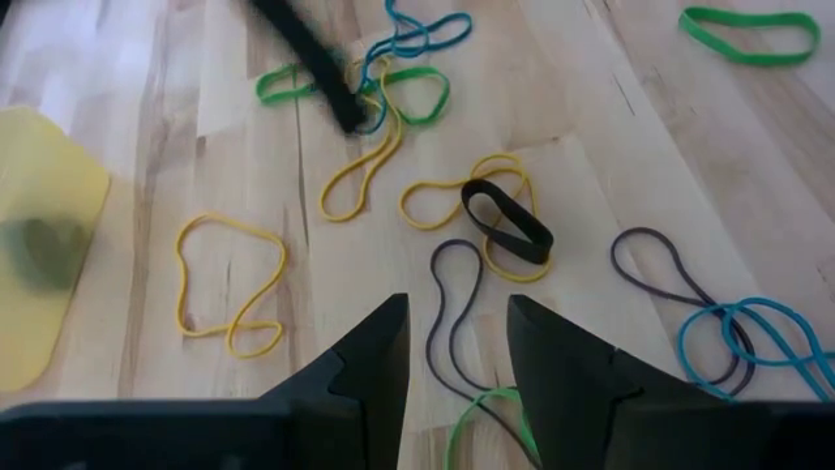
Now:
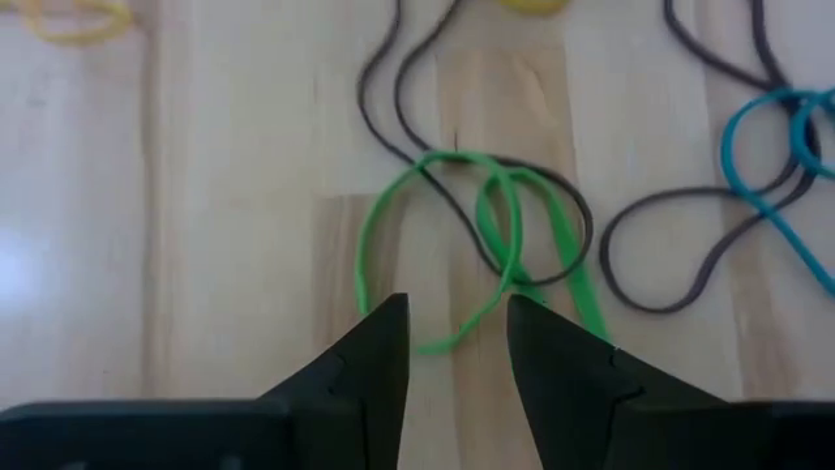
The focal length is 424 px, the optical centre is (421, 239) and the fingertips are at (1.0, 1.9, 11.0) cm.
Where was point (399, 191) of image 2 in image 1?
[466, 421]
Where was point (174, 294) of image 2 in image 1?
out of view
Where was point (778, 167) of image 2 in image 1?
[725, 362]
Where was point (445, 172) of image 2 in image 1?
[495, 404]
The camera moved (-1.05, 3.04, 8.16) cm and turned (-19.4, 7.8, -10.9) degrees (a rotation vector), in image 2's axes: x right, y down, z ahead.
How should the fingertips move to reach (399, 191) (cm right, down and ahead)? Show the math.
Match in image 1: (466, 421)
Lens distortion: small
Without the rotation = (466, 421) rotated by (19.4, -7.8, 10.9) degrees = (387, 267)
Parallax in y = 267 - 191 = 76 px
Pixels from centre = 267 - 239 = 28 px
Depth = (focal length * move down - pixels from centre * move ahead) / parallax = (424 * 3.04 - 28 * 8.16) / 76 = (1288.96 - 228.48) / 76 = 1060.48 / 76 = 14.0 cm
Right of the camera = (x - centre x) * depth / focal length = (399 - 421) * 14.0 / 424 = -0.7 cm
Down from the camera = (y - centre y) * depth / focal length = (191 - 239) * 14.0 / 424 = -1.6 cm
From the fingertips = (right, down, depth) - fingertips = (-0.7, -1.6, 14.0) - (1.0, 1.9, 11.0) = (-1.7, -3.5, 3.0) cm
Between the fingers? no
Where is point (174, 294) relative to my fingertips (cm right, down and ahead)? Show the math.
Match in image 1: out of view, so can't triangulate
Depth ≈ 13.8 cm
Right of the camera = (x - centre x) * depth / focal length = (174 - 421) * 13.8 / 424 = -8.0 cm
Down from the camera = (y - centre y) * depth / focal length = (294 - 239) * 13.8 / 424 = 1.8 cm
From the fingertips = (right, down, depth) - fingertips = (-8.0, 1.8, 13.8) - (1.0, 1.9, 11.0) = (-9.0, -0.1, 2.8) cm
Between the fingers? no
